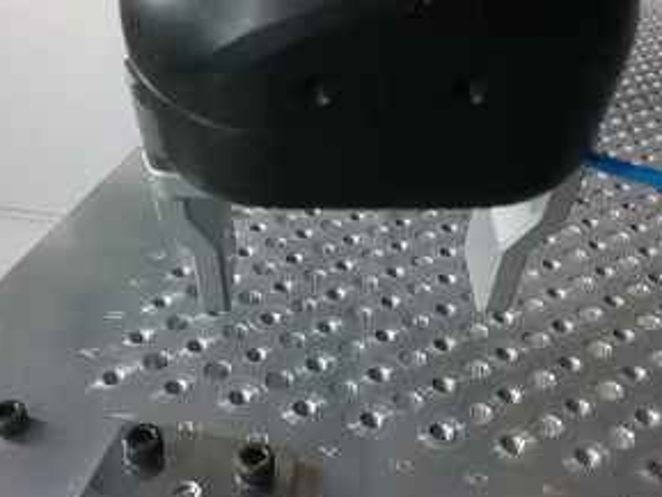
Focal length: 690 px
Q: dist point (651,459) to point (42,124)? (in centimeters) Answer in JSON.
A: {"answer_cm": 146.4}
Q: How far does point (450,351) sit from point (406,257)? (in centimeters) Answer in JSON.
A: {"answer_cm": 5.8}
Q: Give the 3D distance separating point (566,353) and point (635,72). (in centimeters) Answer in JSON.
A: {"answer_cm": 34.1}
Q: Please tell me whether point (566,353) or point (42,124) is farther from the camera. Answer in JSON.
A: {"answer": "point (42,124)"}
Q: Identify the one closer to the camera: point (450,351) or point (651,459). Answer in JSON.
A: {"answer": "point (651,459)"}
Q: 18 cm — is point (406,257) closer than that to the camera? Answer in JSON.
A: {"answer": false}
